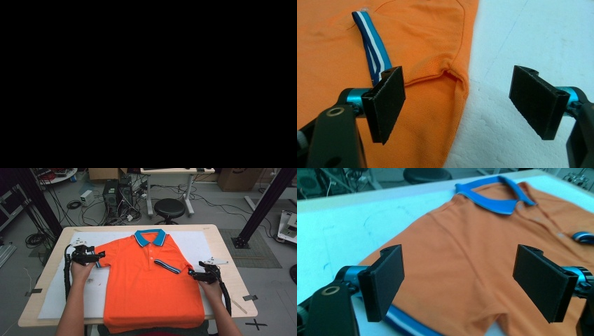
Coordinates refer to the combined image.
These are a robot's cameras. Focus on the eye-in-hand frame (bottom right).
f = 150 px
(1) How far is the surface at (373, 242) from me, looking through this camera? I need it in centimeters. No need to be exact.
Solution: About 21 cm.
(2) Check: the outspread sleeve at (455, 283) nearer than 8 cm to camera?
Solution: No.
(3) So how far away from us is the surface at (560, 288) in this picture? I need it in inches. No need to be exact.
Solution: About 3 in.
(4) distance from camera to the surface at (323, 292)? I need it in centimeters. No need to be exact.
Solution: About 6 cm.
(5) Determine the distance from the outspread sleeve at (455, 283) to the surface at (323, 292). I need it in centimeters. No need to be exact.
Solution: About 14 cm.
